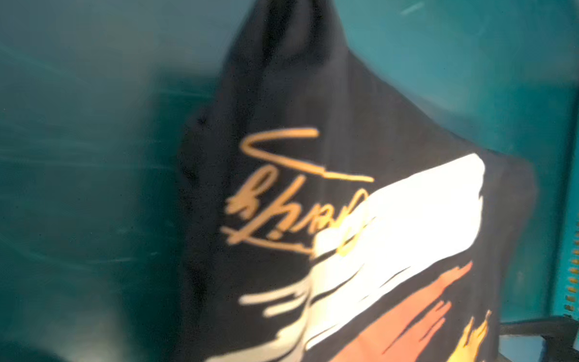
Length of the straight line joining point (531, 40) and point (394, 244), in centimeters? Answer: 27.7 cm
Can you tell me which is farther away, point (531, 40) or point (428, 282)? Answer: Point (531, 40)
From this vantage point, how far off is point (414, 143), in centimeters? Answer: 15.7 cm
